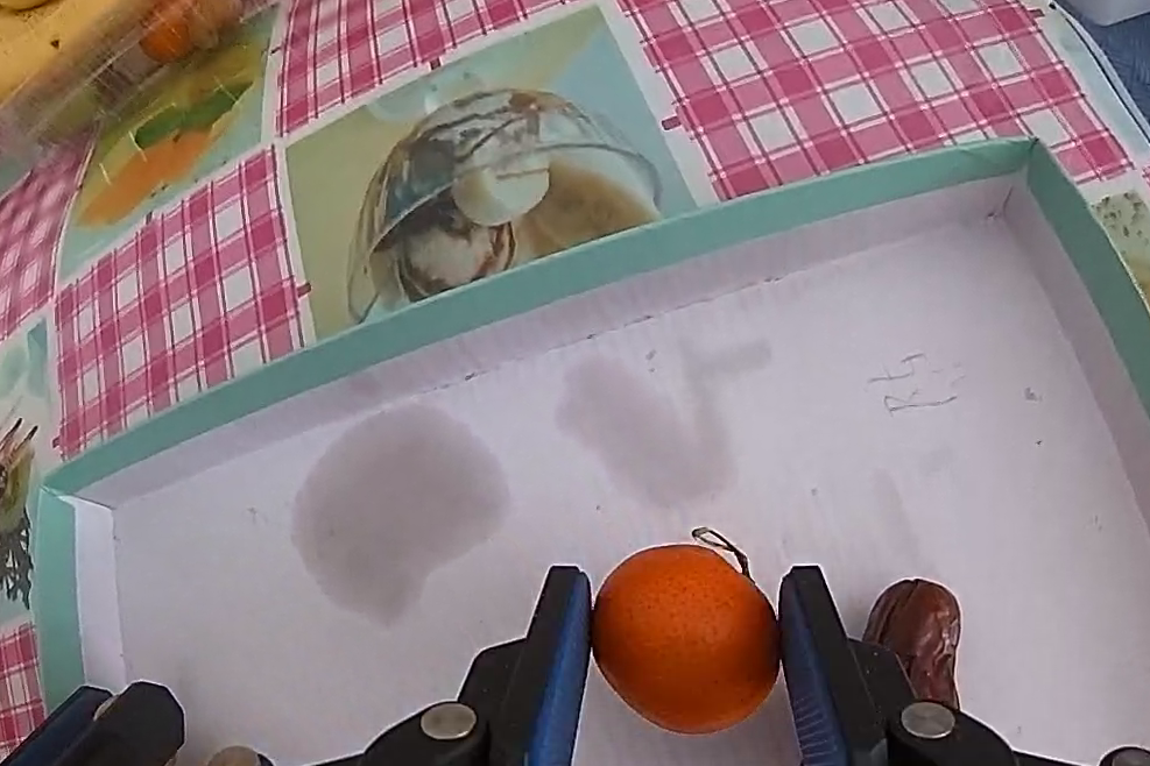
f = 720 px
After a left-right flip of the picture, where would the orange at (686, 639) sit relative to the date: right or left? Format: JSON -> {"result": "right"}
From the camera's view, is it untrue that the orange at (686, 639) is not to the right of the date? Format: JSON -> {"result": "no"}
